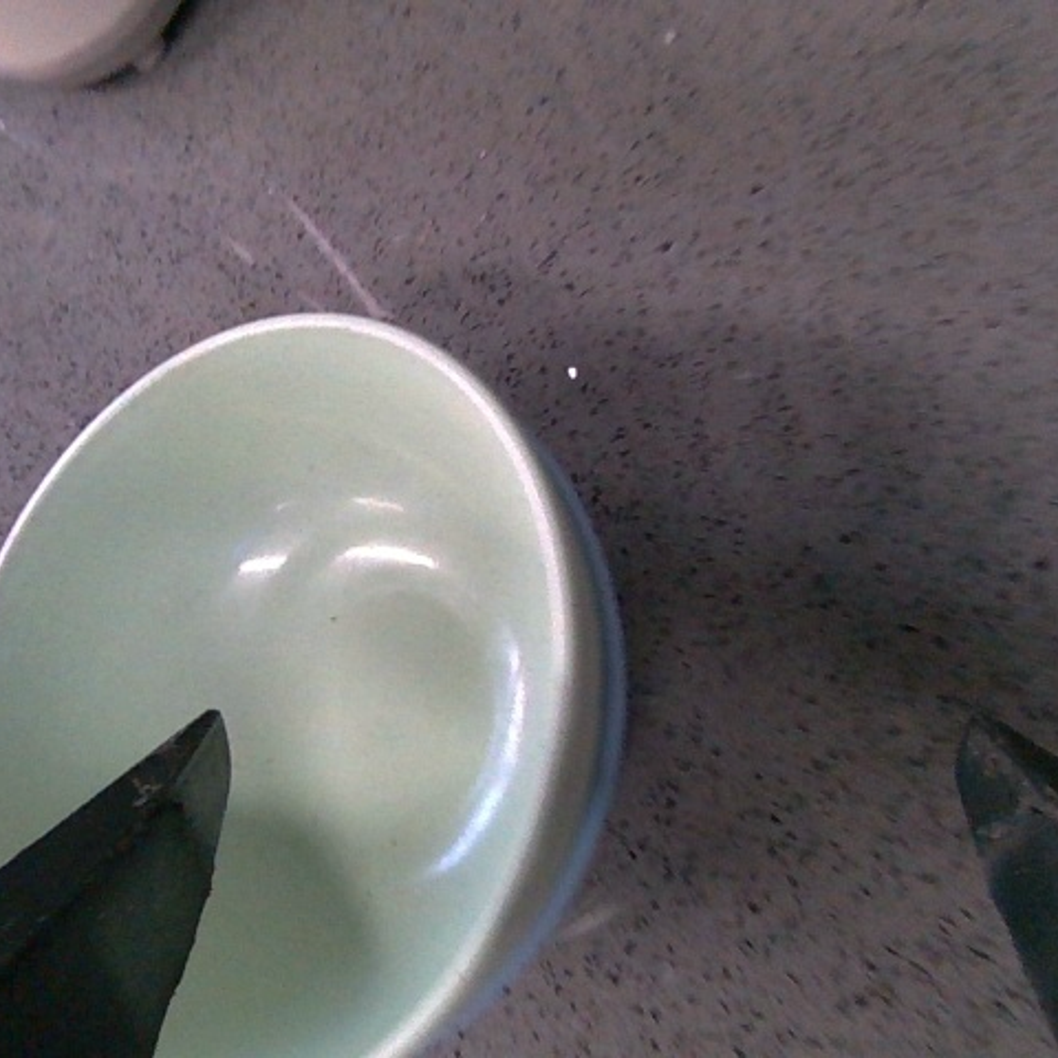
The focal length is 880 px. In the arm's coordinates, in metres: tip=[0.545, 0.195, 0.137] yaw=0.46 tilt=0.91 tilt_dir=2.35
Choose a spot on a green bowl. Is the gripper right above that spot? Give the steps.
Green bowl: pixel (305, 538)
Going straight down, the gripper lands at: (708, 784)
Error right in the image ~ -0.094 m
Error up in the image ~ 0.059 m
Image right, in the arm's axes = (cos(yaw), sin(yaw)) = (cos(0.46), sin(0.46)) = (0.896, 0.444)
Image up, in the arm's axes = (-sin(yaw), cos(yaw)) = (-0.444, 0.896)
Move = error right * image right + error up * image up = -0.094 * (0.896, 0.444) + 0.059 * (-0.444, 0.896) = (-0.110, 0.011) m
New position = tip + move = (0.545, 0.195) + (-0.110, 0.011) = (0.435, 0.206) m
Distance to move = sqrt((-0.110)**2 + 0.011**2) = 0.111 m
Lined up (within 0.02 m)? 0.111 >= 0.02, so no
